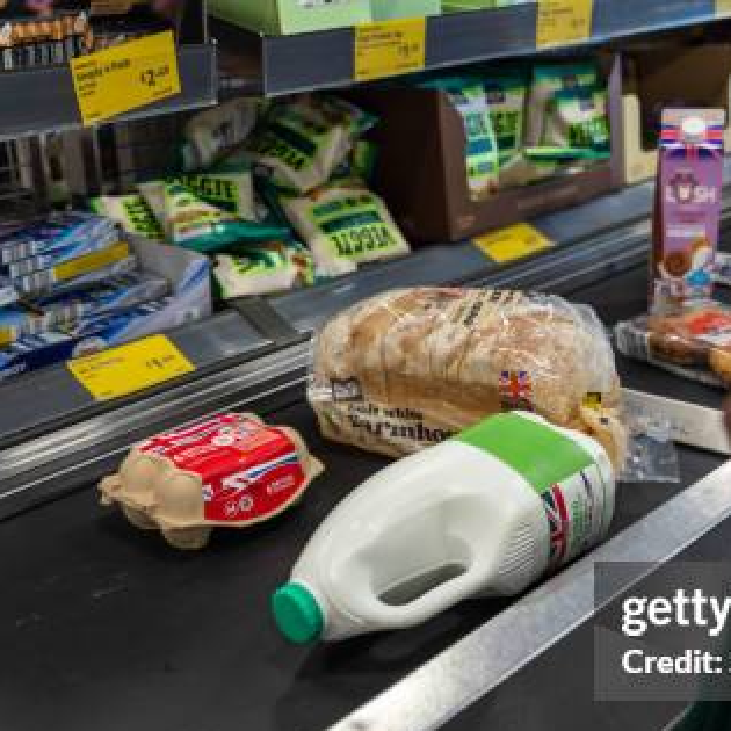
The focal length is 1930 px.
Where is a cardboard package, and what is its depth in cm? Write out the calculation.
Pixel: (444, 168)
Edge pixels: (379, 161), (623, 177)
Size in the image = √((623 − 379)² + (177 − 161)²) = 245 px
Actual size ≈ 21.6 cm
Distance = focal length × actual size / size in the image = 1930 × 21.6 / 245 = 170.2 cm
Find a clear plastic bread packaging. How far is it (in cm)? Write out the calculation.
Pixel: (462, 367)
Edge pixels: (312, 372), (613, 365)
Size in the image = √((613 − 312)² + (372 − 365)²) = 301 px
Actual size ≈ 21.9 cm
Distance = focal length × actual size / size in the image = 1930 × 21.9 / 301 = 140.4 cm
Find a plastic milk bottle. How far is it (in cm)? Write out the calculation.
Pixel: (451, 530)
Edge pixels: (274, 611), (606, 456)
Size in the image = √((606 − 274)² + (611 − 456)²) = 366 px
Actual size ≈ 23.3 cm
Distance = focal length × actual size / size in the image = 1930 × 23.3 / 366 = 122.9 cm
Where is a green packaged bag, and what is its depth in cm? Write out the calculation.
Pixel: (200, 219)
Edge pixels: (138, 189), (281, 235)
Size in the image = √((281 − 138)² + (235 − 189)²) = 150 px
Actual size ≈ 12.3 cm
Distance = focal length × actual size / size in the image = 1930 × 12.3 / 150 = 158.3 cm
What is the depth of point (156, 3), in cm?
142.2
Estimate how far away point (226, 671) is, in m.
1.188
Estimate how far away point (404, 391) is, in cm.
140.4
